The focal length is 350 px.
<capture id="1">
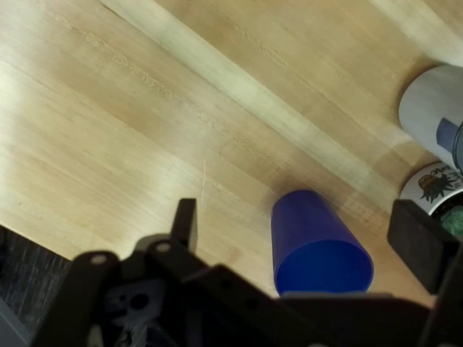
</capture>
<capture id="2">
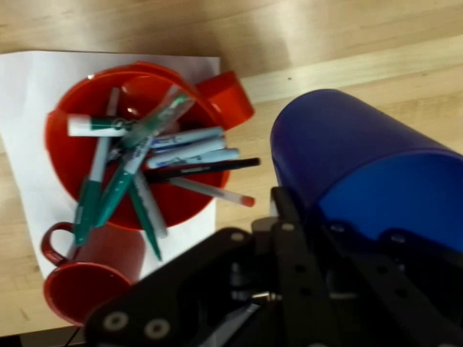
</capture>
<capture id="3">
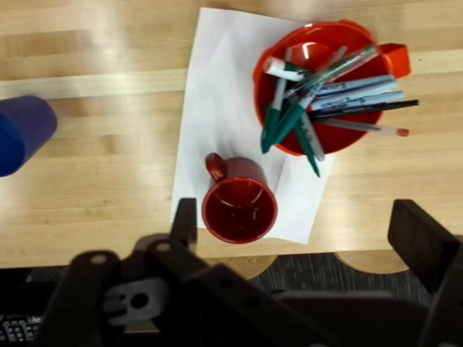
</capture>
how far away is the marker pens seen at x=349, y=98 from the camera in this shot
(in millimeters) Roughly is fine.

371 millimetres

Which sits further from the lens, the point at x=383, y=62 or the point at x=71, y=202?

the point at x=71, y=202

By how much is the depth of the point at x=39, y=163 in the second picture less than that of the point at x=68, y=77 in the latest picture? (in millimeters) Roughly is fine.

86 millimetres

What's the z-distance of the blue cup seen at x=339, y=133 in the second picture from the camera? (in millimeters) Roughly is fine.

154 millimetres

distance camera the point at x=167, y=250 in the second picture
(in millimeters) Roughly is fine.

423 millimetres

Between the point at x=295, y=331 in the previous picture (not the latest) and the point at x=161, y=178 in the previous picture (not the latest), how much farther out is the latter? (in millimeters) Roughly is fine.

241 millimetres

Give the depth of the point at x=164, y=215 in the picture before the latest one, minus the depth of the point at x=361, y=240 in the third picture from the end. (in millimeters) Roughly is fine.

-76 millimetres

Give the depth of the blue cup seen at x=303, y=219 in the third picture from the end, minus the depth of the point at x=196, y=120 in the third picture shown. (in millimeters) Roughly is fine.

-153 millimetres

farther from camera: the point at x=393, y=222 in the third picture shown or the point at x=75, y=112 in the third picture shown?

the point at x=75, y=112 in the third picture shown

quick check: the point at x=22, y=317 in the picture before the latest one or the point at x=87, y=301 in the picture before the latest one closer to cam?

the point at x=87, y=301 in the picture before the latest one

